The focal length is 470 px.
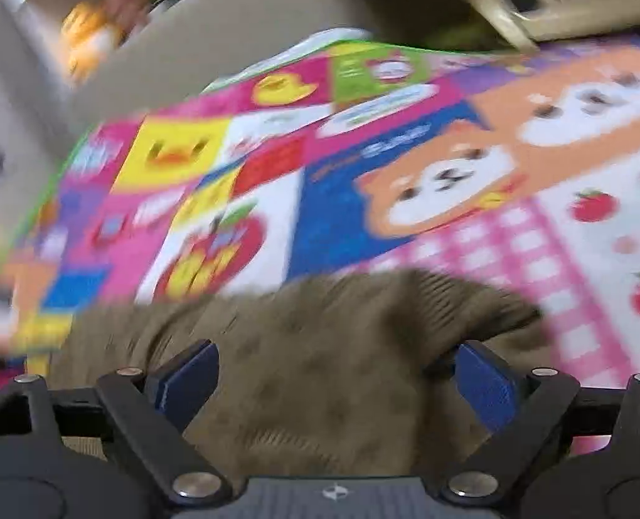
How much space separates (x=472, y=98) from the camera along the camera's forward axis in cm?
44.2

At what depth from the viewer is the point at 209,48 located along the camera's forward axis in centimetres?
141.1

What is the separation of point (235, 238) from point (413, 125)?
210 millimetres

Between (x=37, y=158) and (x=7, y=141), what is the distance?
231 mm

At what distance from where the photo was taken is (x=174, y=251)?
1.653ft

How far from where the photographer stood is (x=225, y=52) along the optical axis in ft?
4.597

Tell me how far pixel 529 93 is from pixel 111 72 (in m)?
1.713

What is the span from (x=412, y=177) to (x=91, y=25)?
2.034 m

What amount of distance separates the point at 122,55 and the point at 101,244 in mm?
1273

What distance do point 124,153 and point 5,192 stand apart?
218.2 centimetres

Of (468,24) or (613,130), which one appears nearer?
(613,130)

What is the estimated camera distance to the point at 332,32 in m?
1.174

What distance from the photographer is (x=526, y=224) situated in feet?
0.869

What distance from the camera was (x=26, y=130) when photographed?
94.55 inches

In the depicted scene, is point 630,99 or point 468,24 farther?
point 468,24

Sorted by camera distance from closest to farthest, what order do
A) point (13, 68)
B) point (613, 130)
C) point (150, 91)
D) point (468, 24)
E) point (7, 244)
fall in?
point (613, 130) → point (7, 244) → point (468, 24) → point (150, 91) → point (13, 68)

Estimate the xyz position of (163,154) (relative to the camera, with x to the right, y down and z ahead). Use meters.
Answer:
(-0.280, -0.185, 0.796)

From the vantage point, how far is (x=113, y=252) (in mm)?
604

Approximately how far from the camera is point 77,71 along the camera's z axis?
1844mm

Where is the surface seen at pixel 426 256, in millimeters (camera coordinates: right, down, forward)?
(69, -2, 299)

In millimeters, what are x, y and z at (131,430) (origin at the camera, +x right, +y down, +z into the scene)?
(-32, 29, 71)

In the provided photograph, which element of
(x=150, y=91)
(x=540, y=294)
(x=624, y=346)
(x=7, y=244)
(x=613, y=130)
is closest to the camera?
(x=624, y=346)

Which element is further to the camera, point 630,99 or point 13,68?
point 13,68
